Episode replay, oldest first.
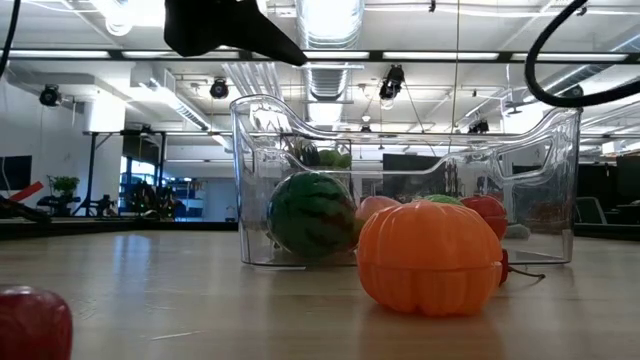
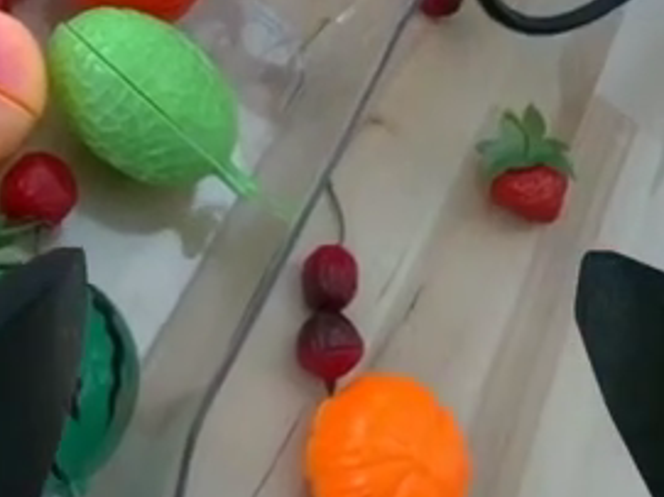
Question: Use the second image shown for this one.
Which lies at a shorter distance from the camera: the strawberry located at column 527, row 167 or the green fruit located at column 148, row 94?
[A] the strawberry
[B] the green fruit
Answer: B

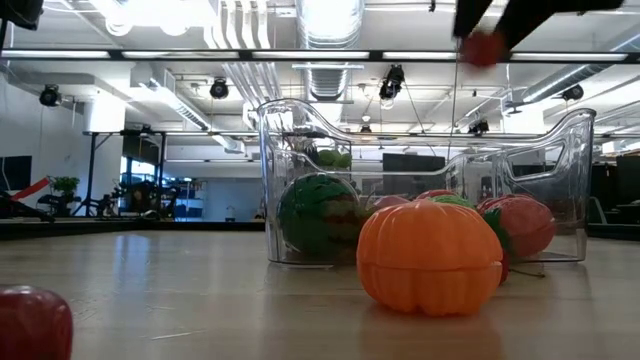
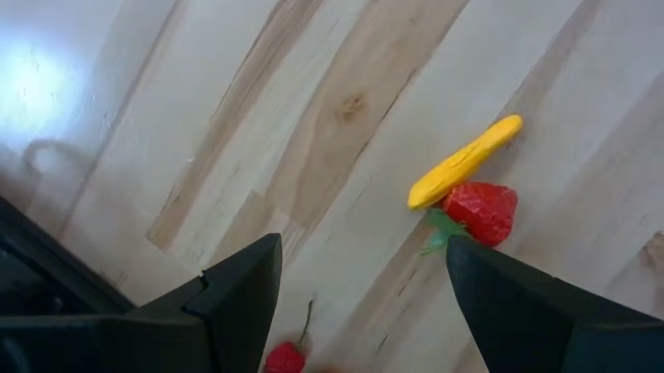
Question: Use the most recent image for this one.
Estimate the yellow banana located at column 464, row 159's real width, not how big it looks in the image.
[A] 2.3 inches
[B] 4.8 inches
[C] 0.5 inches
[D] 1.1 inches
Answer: C

